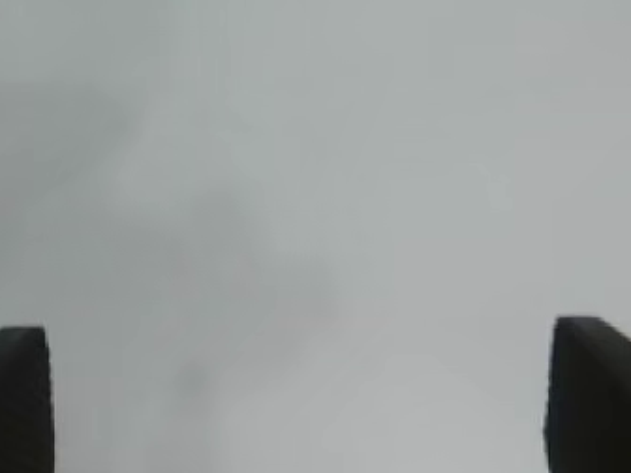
Query: the depth at pixel [269, 466]?
Result: 32.6 centimetres
Query: what depth is pixel [367, 89] at
Result: 43.5 centimetres
Query: Distance, pixel [507, 107] to pixel [389, 442]?
Result: 17.0 centimetres
Query: Camera distance of pixel [173, 29]?
Result: 45.6 centimetres
Query: So which is further, pixel [21, 8] or pixel [203, 402]?
Result: pixel [21, 8]
Query: Pixel [507, 107] or pixel [389, 442]: which one is nearer the camera?
Result: pixel [389, 442]
Query: Find the real distance, not the image one, between pixel [203, 402] and pixel [173, 29].
Result: 19.8 centimetres
